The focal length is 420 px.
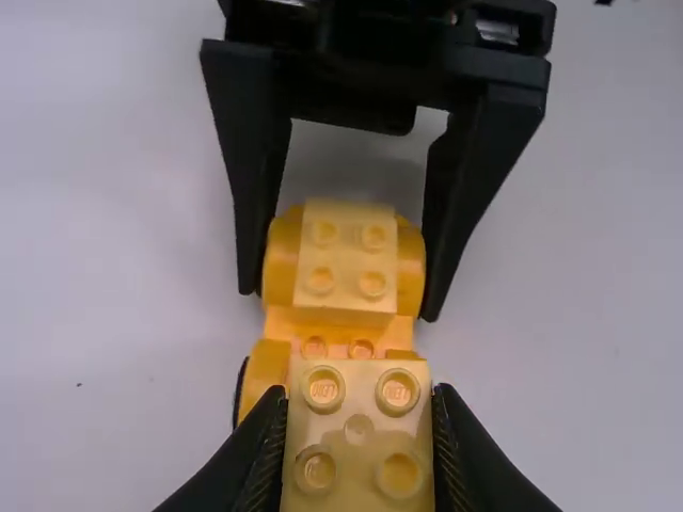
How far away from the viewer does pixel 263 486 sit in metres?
0.072

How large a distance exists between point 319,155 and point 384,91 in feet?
0.229

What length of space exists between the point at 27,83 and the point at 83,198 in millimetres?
82

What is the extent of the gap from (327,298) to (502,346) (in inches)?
3.22

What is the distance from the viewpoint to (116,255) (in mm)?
172

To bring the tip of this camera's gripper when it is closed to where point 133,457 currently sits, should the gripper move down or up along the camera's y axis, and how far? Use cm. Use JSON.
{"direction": "down", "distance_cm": 3.3}

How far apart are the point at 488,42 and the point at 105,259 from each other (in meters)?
0.163

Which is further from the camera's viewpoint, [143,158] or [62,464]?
[143,158]

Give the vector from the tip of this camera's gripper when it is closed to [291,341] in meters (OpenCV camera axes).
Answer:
(-0.019, -0.008, 0.040)

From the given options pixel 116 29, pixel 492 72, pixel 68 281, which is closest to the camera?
pixel 492 72

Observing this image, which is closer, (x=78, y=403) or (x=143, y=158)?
(x=78, y=403)

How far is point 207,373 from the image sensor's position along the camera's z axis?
0.154 m

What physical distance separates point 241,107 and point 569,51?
0.224m

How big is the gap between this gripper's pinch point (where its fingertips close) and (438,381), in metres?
0.073

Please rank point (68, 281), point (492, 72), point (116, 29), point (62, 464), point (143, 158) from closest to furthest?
point (492, 72), point (62, 464), point (68, 281), point (143, 158), point (116, 29)

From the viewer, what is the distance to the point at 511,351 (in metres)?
0.166

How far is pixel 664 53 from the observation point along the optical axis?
255mm

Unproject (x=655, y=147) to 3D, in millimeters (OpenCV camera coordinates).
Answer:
(163, -60, 220)

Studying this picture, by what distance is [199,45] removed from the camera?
230mm

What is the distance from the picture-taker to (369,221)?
13.9 centimetres

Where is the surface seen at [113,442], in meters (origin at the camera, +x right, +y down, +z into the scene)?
(-0.081, 0.063, 0.142)

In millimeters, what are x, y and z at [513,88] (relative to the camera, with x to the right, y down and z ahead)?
(47, -49, 119)

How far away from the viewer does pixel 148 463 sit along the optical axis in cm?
14.0

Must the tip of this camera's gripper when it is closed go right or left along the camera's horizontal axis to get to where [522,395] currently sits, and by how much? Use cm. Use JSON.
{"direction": "right", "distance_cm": 6.5}

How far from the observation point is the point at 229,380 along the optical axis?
153 millimetres

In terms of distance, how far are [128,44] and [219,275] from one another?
0.501 feet
